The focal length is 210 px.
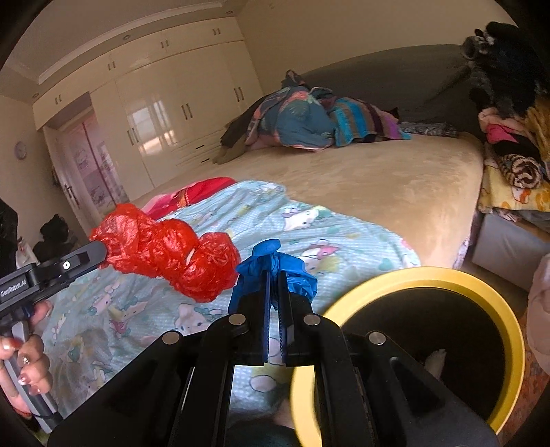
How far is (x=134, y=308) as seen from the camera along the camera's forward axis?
1.107ft

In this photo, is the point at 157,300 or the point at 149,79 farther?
the point at 149,79

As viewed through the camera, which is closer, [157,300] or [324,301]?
[324,301]

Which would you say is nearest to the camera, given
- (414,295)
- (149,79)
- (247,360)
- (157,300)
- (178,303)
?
(247,360)

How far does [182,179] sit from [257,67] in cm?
229.1

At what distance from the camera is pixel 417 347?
6.65 inches

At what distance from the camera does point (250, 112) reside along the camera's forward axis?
4.817 feet

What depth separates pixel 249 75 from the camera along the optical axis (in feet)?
8.461

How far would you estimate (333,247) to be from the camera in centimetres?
32.8

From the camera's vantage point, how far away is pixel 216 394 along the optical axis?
0.042 m

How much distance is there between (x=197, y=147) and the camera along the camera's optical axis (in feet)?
8.568

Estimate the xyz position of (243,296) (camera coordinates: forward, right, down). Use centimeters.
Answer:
(9.6, -1.4, 3.4)

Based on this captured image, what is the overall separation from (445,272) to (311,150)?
3.094 ft

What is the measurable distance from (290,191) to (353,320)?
50.7cm

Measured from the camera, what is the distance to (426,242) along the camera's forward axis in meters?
0.337

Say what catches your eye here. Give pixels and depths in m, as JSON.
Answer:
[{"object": "tan cover", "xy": [378, 186], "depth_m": 0.519}]

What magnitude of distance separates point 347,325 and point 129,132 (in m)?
2.994

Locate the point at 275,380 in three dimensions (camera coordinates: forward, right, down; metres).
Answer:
(0.202, 0.003, 0.184)
